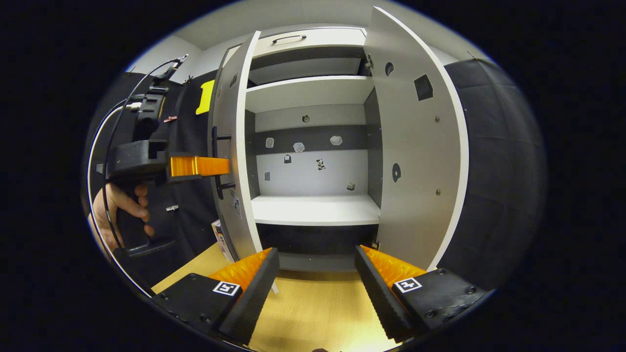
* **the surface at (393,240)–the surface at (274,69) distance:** 0.808 m.
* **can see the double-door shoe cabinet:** Yes.
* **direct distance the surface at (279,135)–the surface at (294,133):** 0.073 m.
